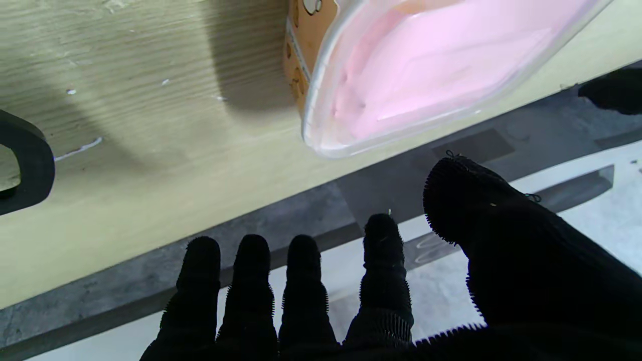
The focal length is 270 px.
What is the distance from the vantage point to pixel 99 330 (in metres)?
0.328

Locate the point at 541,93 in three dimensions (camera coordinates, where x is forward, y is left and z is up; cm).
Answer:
(46.4, -39.4, 15.2)

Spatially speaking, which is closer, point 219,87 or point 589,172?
point 219,87

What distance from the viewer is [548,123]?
46.9cm

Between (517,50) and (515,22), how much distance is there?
3.4 cm

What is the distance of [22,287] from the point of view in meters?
0.311

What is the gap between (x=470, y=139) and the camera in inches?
17.90

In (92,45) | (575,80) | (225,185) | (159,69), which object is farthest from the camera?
(575,80)

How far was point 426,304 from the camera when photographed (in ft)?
1.123

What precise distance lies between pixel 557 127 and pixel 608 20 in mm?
187

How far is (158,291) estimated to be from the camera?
0.348 m

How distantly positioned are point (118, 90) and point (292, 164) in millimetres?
189

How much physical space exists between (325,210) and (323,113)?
27.2 cm

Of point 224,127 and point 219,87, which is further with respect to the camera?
point 224,127

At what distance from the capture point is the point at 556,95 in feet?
1.639

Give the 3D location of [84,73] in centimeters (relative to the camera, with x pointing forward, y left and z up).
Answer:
(12.9, 10.8, 5.1)

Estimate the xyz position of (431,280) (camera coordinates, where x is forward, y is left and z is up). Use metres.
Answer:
(0.355, -0.155, -0.128)

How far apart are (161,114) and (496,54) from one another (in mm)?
202

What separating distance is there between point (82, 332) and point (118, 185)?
0.245 meters

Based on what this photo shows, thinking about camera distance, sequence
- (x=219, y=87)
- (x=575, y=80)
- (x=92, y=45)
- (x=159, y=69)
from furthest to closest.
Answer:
(x=575, y=80) → (x=219, y=87) → (x=159, y=69) → (x=92, y=45)

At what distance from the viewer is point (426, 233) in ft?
1.254

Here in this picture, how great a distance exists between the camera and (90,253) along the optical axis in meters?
0.307

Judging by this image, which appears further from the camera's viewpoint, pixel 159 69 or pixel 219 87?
pixel 219 87
